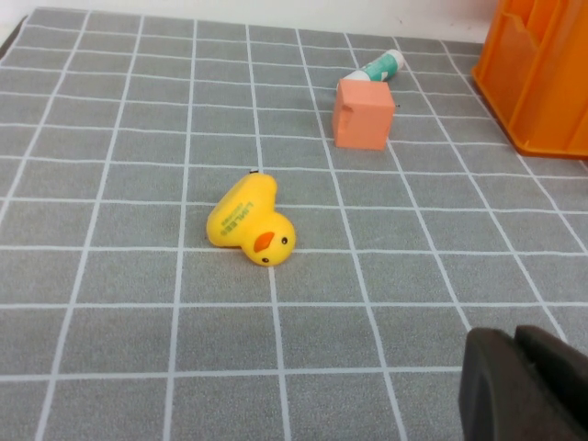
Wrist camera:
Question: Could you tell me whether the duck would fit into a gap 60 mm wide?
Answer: Yes.

